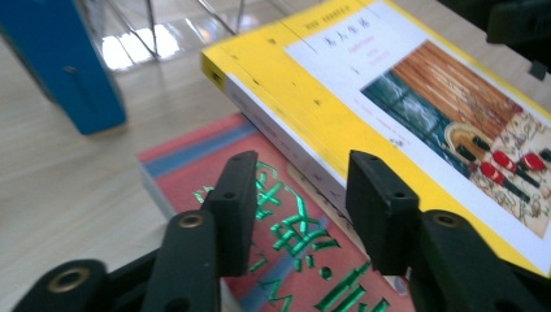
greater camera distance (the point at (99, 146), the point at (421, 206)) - the point at (99, 146)
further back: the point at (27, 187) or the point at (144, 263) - the point at (27, 187)
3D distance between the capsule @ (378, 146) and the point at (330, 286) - capsule not found
